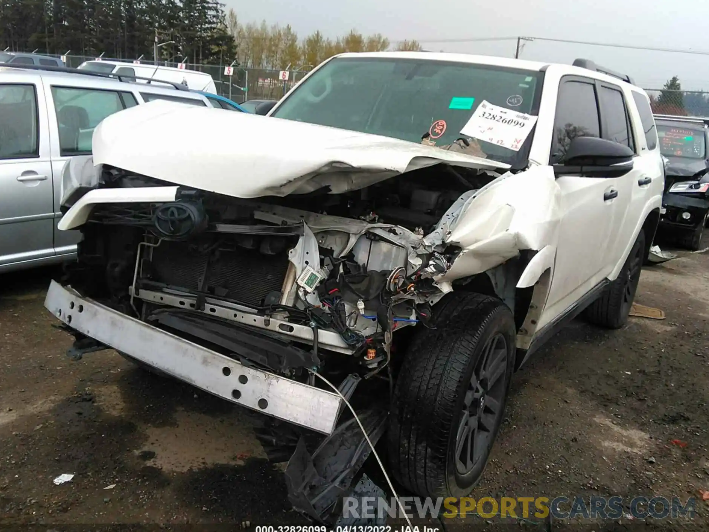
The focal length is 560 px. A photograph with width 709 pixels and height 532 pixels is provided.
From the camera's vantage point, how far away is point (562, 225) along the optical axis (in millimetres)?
2865

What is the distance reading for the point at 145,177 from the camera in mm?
2453

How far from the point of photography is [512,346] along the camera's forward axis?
9.08ft

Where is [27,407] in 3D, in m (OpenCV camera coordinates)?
(-1.78, 0.77, 3.04)

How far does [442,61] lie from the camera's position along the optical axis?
3.40 metres

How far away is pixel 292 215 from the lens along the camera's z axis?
236cm

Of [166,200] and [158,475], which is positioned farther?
[158,475]

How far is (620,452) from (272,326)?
2.23 metres

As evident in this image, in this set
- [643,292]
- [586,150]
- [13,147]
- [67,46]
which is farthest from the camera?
[67,46]

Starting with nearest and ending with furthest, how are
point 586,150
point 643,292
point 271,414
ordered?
point 271,414 < point 586,150 < point 643,292

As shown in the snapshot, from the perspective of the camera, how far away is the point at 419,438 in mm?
2259

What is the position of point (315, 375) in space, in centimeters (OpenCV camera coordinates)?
(-14, 40, 206)

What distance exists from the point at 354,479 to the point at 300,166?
1.45 m

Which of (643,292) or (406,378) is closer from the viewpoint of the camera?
(406,378)

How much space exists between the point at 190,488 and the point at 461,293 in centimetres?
151

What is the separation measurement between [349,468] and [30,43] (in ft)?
186

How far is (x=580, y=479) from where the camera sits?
2.87 meters

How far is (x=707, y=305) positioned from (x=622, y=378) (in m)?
2.67

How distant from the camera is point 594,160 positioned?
2.90 meters

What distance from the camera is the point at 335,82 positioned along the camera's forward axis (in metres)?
3.62

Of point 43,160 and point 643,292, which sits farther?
point 643,292

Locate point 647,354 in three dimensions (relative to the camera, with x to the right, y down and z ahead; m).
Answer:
(2.42, 0.73, 4.61)

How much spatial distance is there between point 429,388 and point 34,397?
2.31 metres
